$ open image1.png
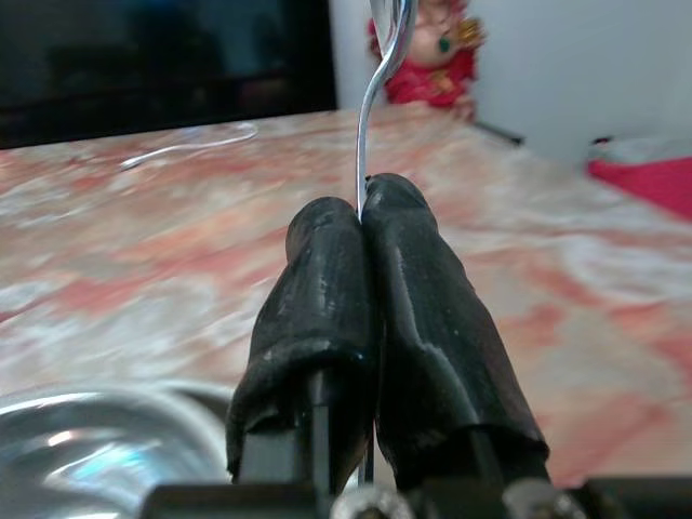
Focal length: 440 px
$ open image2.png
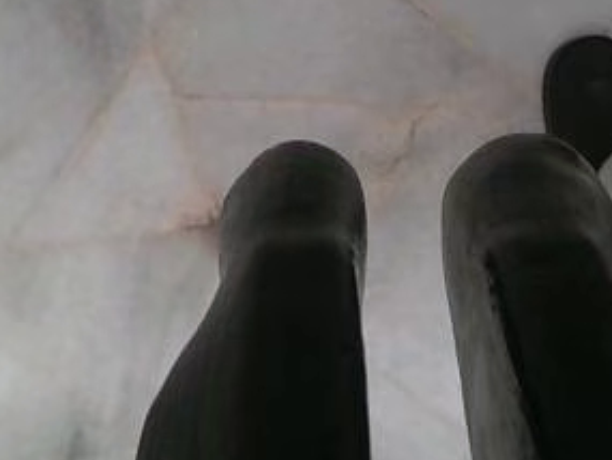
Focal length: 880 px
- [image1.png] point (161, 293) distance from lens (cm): 33
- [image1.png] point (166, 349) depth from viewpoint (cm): 27
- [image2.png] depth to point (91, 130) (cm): 61
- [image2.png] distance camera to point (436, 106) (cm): 58
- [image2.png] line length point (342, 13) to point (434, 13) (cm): 6
